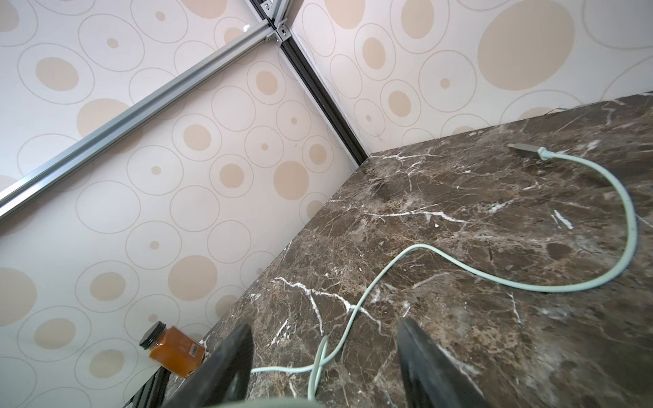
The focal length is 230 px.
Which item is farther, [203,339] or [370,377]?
[203,339]

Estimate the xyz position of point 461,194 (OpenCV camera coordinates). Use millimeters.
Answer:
(188, -8, 318)

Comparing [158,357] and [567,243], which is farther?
[158,357]

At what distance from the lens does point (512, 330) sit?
0.18 meters

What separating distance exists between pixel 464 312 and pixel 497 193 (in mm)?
151

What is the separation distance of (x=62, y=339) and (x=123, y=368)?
0.416 ft

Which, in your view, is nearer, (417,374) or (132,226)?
(417,374)

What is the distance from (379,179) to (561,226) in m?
0.34

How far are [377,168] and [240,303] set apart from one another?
43.8 centimetres

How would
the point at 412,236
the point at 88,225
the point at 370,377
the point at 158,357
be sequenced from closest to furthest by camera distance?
1. the point at 370,377
2. the point at 412,236
3. the point at 158,357
4. the point at 88,225

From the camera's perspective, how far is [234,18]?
0.57m

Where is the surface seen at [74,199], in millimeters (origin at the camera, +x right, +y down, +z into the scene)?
(-506, -2, 459)

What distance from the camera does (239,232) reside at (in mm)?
598

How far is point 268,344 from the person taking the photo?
0.35 m

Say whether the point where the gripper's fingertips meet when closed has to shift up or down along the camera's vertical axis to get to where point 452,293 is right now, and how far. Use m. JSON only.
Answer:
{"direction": "down", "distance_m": 0.036}

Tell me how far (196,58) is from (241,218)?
1.224 ft

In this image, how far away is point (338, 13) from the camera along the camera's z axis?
0.47 metres

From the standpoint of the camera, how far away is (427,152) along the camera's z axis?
471mm

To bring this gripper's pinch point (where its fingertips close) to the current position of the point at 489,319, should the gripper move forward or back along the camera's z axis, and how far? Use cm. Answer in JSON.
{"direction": "forward", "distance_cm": 9.7}

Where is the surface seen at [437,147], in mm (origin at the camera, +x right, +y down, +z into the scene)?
(223, -101, 458)

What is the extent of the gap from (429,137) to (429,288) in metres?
0.36

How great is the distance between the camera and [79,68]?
0.45 m

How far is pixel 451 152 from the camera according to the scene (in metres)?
0.41

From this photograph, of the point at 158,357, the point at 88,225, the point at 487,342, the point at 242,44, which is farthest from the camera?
the point at 242,44

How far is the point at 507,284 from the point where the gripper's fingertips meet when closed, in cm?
19.1

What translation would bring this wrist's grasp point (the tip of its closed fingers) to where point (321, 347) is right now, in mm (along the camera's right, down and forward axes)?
(-5, 118, 186)

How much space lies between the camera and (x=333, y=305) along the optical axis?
32.1 centimetres
